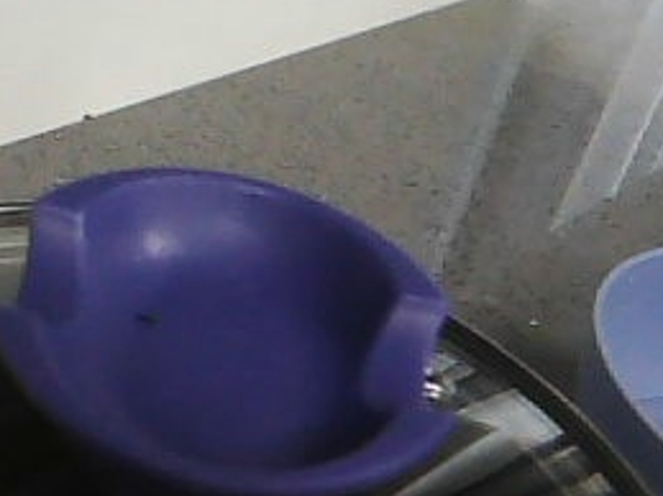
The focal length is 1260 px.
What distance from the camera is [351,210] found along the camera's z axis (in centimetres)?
53.8

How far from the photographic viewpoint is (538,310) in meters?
0.519

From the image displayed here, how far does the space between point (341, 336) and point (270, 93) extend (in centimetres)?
44.0

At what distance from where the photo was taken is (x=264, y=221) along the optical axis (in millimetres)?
180

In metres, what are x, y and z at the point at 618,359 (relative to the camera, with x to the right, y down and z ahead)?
(0.100, 0.039, 0.448)

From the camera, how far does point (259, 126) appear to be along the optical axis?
0.572m

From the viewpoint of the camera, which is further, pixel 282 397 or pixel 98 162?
pixel 98 162

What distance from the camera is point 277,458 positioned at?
15.4 centimetres

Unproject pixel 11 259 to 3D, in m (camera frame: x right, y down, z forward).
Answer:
(-0.059, 0.002, 0.230)

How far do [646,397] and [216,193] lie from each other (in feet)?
1.048

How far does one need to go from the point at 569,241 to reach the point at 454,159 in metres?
0.069

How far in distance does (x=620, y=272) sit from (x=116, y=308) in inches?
11.31

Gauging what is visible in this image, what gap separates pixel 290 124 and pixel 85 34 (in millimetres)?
109

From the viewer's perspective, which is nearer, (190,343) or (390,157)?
(190,343)

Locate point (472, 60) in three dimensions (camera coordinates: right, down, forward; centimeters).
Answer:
(7.6, -10.2, 68.9)

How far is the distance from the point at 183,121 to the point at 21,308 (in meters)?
0.412

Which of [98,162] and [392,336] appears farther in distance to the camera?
[98,162]

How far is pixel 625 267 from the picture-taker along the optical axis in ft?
1.405

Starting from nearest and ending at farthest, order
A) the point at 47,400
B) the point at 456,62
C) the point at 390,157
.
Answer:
the point at 47,400 < the point at 390,157 < the point at 456,62

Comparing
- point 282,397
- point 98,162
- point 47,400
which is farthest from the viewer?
point 98,162

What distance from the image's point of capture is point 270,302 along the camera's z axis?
0.175m

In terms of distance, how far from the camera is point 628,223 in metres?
0.597

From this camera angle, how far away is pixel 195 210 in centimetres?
17.7
